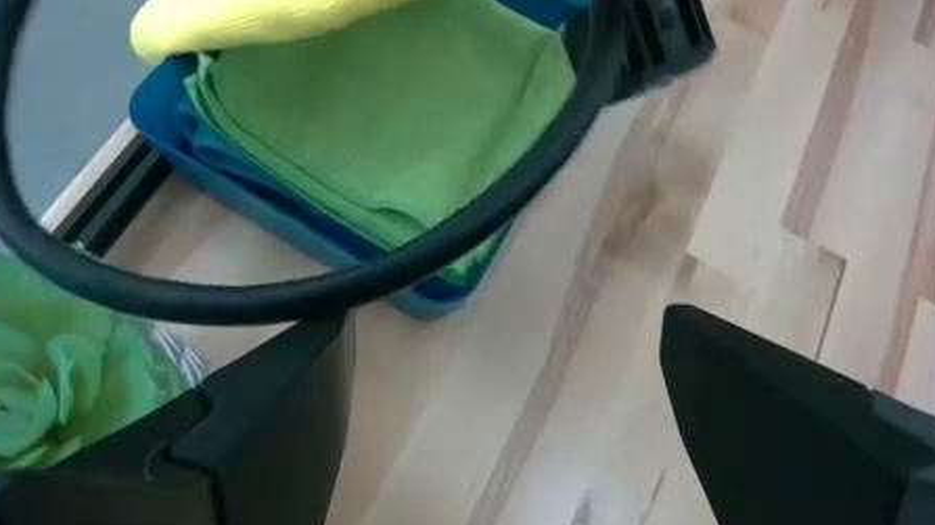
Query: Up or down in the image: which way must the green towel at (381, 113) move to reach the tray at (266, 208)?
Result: down
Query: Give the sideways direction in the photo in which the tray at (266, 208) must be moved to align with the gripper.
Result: right
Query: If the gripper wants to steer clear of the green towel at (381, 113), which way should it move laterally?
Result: right
